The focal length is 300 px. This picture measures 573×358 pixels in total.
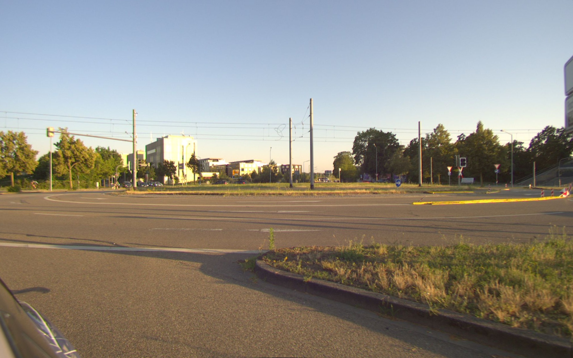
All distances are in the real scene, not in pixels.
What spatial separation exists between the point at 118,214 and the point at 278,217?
655cm

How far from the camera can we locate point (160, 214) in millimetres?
11925

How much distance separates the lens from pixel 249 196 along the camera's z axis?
67.3 ft

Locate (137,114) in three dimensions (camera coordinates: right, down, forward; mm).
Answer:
(-15750, -6744, 32357)

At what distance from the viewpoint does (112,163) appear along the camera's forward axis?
7923 centimetres

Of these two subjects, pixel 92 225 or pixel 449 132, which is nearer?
pixel 92 225

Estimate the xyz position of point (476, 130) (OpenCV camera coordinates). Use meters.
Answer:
(39.61, -9.36, 60.54)

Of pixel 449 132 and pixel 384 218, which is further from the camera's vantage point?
pixel 449 132

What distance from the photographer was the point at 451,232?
7.74 metres

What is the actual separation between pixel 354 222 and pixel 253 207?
5.98m

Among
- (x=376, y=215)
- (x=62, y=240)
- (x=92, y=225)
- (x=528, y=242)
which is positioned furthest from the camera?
(x=376, y=215)

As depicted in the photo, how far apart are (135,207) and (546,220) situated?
54.8 feet

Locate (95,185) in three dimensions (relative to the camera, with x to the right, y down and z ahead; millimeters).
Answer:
(-47257, 1829, 75212)

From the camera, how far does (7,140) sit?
44.5 metres

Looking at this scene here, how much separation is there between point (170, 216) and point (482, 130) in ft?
215

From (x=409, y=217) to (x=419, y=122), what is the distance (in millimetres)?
34006

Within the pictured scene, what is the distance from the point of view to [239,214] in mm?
11692

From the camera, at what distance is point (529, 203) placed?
14.6m

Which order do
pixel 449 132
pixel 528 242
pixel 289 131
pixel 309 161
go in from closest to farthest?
pixel 528 242, pixel 309 161, pixel 289 131, pixel 449 132

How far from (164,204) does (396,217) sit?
11954 mm

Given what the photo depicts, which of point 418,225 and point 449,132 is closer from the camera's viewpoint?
point 418,225

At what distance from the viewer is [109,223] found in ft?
31.8

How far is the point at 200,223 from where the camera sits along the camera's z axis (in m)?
9.47
